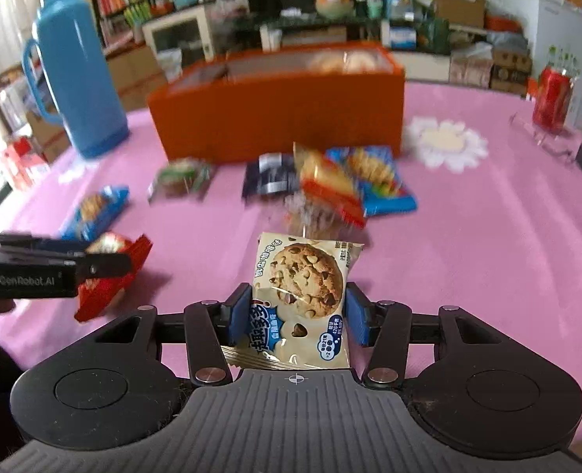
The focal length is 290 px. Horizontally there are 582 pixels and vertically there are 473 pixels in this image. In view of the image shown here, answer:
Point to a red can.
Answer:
(551, 97)

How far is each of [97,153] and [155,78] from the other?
130.1cm

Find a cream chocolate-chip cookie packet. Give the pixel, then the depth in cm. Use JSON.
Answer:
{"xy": [306, 293], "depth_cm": 12.5}

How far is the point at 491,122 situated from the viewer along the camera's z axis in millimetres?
360

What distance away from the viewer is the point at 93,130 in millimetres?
420

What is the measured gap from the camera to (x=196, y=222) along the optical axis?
0.278m

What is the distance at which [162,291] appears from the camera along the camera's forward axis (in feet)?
0.732

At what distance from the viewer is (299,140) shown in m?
0.306

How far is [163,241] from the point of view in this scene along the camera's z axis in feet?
0.870

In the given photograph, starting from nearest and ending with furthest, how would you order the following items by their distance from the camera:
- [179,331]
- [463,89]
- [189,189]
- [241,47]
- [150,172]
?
[179,331] → [189,189] → [150,172] → [463,89] → [241,47]

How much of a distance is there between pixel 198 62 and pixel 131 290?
1855mm

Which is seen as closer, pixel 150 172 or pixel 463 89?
pixel 150 172

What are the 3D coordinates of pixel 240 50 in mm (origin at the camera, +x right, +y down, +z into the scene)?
(-317, -1125, 1508)

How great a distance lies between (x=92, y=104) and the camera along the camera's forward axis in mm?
395

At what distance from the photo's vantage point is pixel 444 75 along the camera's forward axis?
126.7cm

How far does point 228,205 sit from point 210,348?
9.08 inches

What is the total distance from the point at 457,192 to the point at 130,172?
426 millimetres

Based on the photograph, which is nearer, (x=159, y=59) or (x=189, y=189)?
(x=189, y=189)

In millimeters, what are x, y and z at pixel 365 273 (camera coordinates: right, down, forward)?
(55, 28, 212)
